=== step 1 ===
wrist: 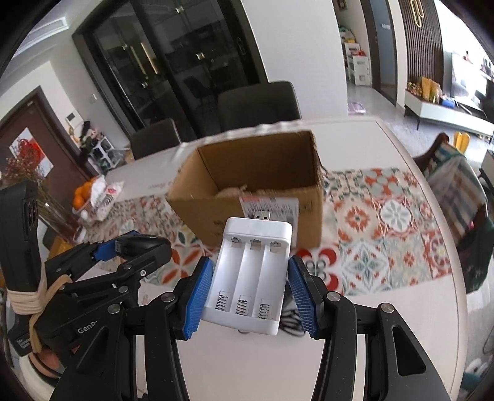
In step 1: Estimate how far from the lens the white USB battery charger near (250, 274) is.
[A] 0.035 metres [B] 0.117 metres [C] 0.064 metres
[B] 0.117 metres
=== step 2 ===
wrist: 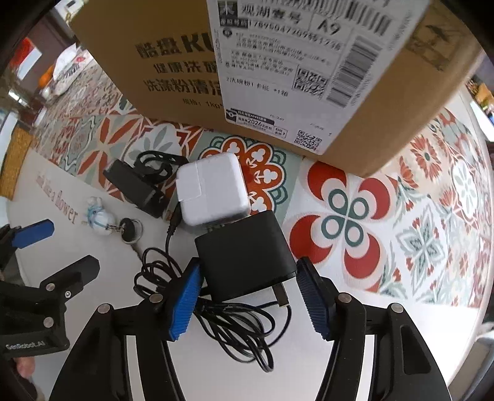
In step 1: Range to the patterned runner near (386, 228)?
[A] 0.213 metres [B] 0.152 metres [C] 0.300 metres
[C] 0.300 metres
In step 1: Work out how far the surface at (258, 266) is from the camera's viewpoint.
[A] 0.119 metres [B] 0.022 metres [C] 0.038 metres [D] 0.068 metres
[A] 0.119 metres
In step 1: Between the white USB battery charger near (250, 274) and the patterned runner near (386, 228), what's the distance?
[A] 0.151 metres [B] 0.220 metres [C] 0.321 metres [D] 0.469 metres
[C] 0.321 metres
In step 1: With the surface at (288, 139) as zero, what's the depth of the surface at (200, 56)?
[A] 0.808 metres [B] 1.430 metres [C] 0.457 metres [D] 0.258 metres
[A] 0.808 metres
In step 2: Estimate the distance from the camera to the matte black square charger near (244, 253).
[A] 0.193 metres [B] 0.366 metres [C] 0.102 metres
[C] 0.102 metres
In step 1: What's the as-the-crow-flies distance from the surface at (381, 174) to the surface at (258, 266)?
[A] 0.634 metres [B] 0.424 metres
[B] 0.424 metres
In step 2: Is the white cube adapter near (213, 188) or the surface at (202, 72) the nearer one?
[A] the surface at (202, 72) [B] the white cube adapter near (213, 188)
[A] the surface at (202, 72)
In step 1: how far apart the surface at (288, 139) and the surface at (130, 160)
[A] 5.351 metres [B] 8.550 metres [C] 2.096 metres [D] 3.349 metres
[C] 2.096 metres
